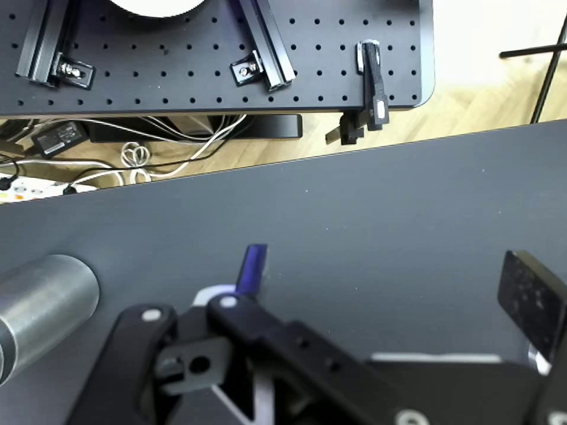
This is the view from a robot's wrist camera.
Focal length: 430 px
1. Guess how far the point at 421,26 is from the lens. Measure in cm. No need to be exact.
The point at 421,26 is at a depth of 50 cm.
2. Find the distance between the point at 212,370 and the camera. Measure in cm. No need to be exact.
Along the camera's viewing axis, the point at 212,370 is 11 cm out.
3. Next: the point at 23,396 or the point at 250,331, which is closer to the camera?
Of the point at 23,396 and the point at 250,331, the shallower in depth is the point at 250,331.
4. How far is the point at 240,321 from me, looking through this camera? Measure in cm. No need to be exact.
The camera sees the point at 240,321 at a depth of 11 cm.
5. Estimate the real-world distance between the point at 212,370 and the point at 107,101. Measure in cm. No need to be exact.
The Euclidean distance from the point at 212,370 to the point at 107,101 measures 45 cm.
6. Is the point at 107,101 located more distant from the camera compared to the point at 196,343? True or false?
True.
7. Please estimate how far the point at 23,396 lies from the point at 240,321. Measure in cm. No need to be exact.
As the crow flies, the point at 23,396 to the point at 240,321 is 58 cm.
